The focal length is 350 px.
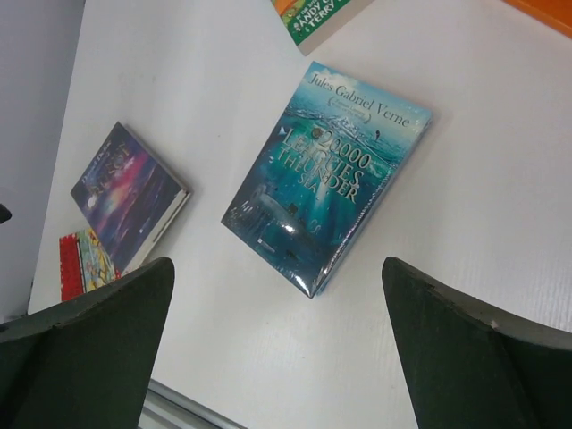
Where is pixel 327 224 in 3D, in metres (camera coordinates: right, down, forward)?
(0.043, 0.008, 0.362)

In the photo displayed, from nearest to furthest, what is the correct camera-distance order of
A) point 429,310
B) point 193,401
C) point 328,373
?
point 429,310 → point 328,373 → point 193,401

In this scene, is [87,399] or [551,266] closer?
[87,399]

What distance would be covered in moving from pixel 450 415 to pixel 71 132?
0.773 meters

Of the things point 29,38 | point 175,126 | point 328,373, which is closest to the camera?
point 328,373

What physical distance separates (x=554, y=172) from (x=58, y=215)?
758mm

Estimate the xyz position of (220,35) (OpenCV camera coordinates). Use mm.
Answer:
(-96, -266, 507)

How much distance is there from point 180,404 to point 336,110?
0.423m

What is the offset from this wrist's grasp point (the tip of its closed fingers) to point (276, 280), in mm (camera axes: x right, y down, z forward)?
(-7, 54, 263)

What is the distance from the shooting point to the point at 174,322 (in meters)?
0.484

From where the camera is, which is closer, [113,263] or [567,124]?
[567,124]

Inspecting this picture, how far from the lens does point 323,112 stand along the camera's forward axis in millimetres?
379

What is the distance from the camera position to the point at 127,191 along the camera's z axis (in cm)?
51.8

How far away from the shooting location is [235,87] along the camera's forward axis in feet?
1.573

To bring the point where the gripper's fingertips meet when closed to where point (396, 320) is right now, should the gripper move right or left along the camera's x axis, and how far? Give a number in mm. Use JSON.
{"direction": "right", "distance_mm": 45}

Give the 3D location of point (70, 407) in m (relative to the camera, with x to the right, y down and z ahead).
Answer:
(-0.048, 0.042, 0.077)

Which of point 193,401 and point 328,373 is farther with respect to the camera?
point 193,401

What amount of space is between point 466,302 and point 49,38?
0.908 m

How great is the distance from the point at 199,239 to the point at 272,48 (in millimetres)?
272

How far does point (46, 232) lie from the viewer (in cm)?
67.7

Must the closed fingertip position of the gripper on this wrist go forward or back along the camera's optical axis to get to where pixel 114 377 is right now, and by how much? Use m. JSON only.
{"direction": "back", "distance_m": 0.052}

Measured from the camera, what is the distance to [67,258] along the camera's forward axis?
595mm

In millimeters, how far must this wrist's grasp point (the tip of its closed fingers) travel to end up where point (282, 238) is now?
237

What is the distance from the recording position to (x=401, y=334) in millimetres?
126

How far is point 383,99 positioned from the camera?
1.141 feet

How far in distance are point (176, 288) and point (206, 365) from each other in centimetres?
11.2

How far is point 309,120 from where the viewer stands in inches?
15.18
